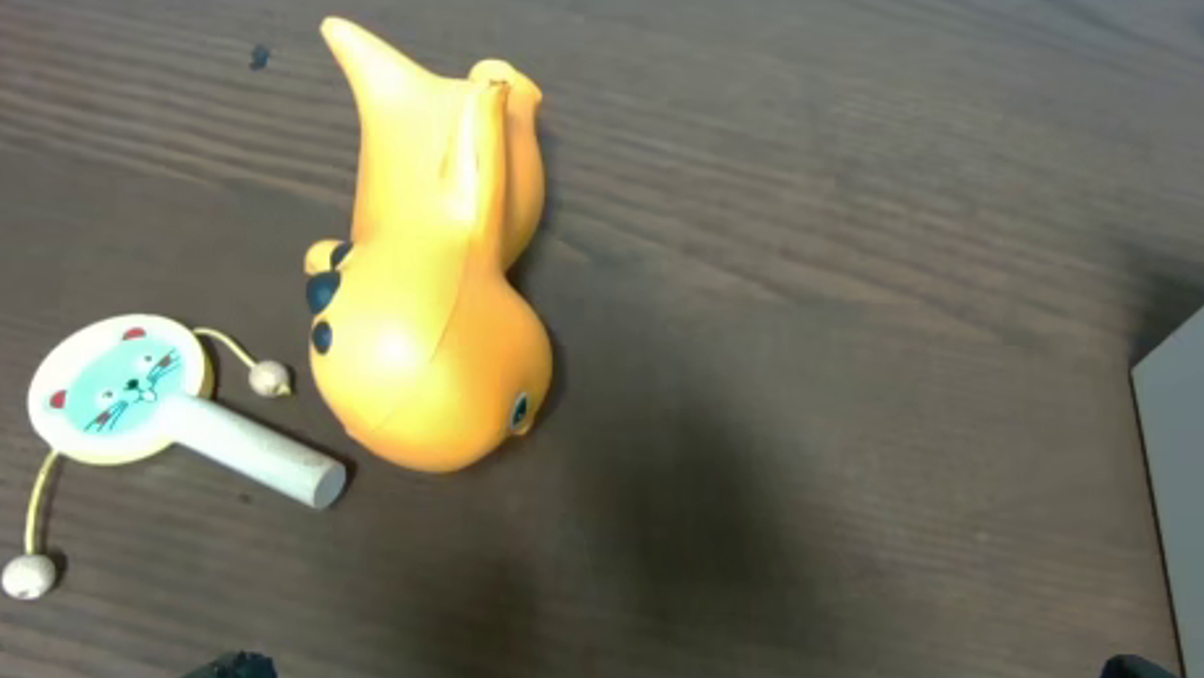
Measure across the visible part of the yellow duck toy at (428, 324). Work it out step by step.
Physical size ~ 12.5 cm
Endpoints: (418, 65), (434, 471)
Apparent size = sqrt((434 - 418)**2 + (471 - 65)**2) = 406 px
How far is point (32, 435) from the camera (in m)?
0.26
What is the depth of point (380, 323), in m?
0.22
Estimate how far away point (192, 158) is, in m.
0.32
